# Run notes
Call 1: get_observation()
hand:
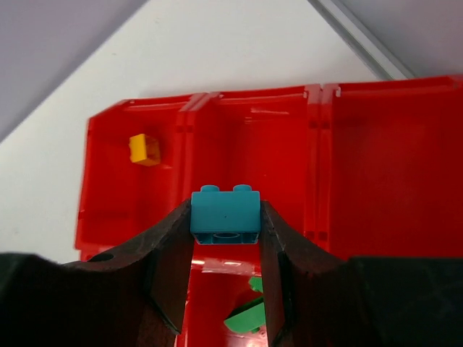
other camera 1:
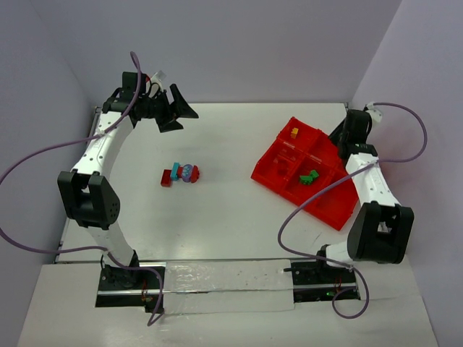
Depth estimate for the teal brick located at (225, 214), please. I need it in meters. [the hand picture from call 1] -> 0.12
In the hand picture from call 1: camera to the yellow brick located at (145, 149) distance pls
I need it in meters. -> 0.33
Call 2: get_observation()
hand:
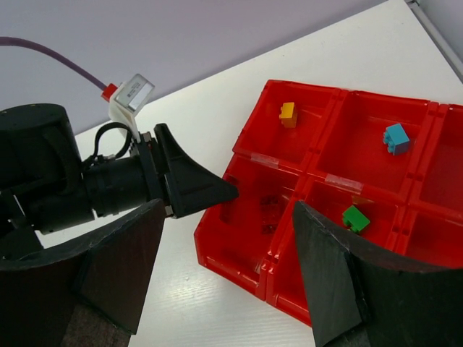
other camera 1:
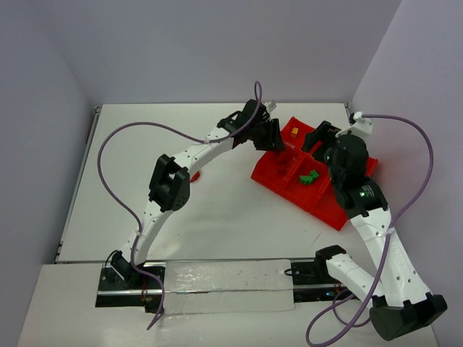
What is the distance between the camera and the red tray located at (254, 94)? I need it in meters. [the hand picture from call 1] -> 0.29
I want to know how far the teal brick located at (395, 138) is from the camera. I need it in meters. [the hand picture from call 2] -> 0.39
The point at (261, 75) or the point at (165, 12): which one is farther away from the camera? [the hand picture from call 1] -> point at (165, 12)
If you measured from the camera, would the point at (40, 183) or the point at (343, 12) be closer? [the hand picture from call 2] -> point at (40, 183)
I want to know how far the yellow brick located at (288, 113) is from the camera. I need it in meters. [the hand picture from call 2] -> 0.48
